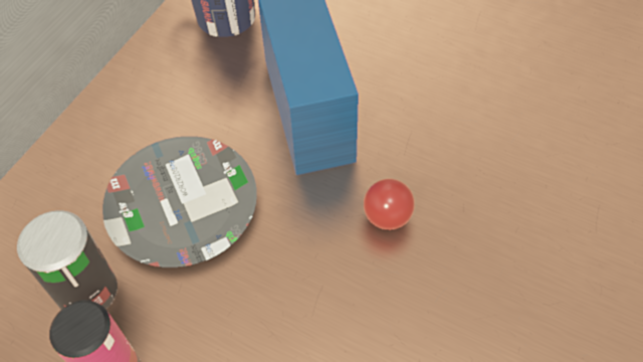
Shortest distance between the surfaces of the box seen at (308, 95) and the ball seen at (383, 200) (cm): 6 centimeters
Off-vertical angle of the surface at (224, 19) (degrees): 2 deg
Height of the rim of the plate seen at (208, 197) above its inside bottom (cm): 1 centimeter
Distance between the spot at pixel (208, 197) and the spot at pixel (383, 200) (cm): 21 centimeters
